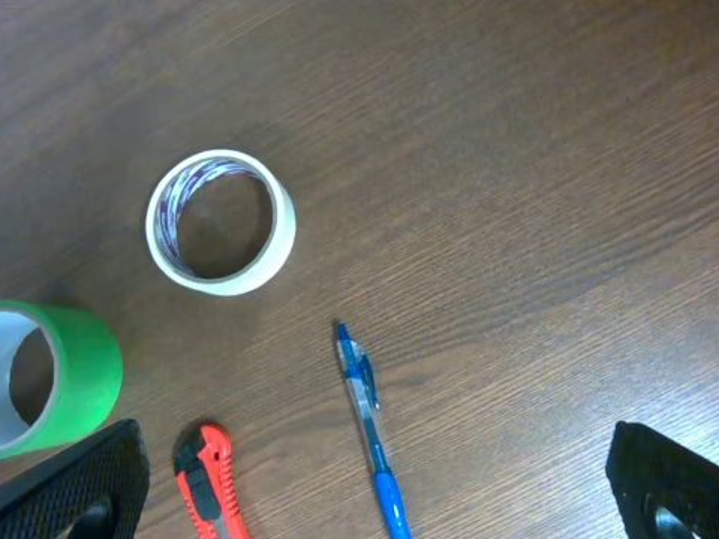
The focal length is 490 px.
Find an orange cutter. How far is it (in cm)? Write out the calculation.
Pixel: (204, 455)
Opposite edges: (180, 490), (233, 480)
Size in pixels = sqrt((233 - 180)^2 + (490 - 480)^2) = 54 px
Physical size ≈ 3.3 cm
Depth = focal length * physical size / size in pixels = 490 * 3.3 / 54 = 29.9 cm
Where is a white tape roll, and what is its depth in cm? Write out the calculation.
Pixel: (214, 163)
Opposite edges: (168, 173), (270, 275)
Size in pixels = sqrt((270 - 168)^2 + (275 - 173)^2) = 144 px
Physical size ≈ 9.4 cm
Depth = focal length * physical size / size in pixels = 490 * 9.4 / 144 = 32.0 cm
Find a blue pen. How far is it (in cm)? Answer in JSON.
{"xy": [354, 361], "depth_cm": 29.3}
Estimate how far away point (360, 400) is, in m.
0.289
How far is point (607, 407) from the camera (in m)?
0.277
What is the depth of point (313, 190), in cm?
32.2
